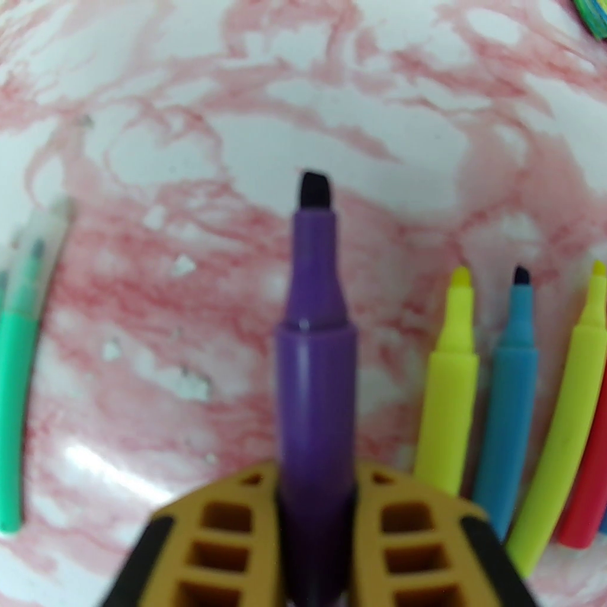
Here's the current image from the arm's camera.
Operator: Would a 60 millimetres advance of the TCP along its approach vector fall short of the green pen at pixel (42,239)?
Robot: No
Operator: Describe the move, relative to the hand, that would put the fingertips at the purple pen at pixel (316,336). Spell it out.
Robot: Three millimetres left / forty-one millimetres up / six millimetres forward
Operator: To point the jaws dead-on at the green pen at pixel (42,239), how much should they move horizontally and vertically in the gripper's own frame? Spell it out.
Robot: Ninety-nine millimetres left / forty-eight millimetres up
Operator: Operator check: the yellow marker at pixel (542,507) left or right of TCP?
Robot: Right
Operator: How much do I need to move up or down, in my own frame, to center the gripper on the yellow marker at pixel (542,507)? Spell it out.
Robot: Twenty-seven millimetres down
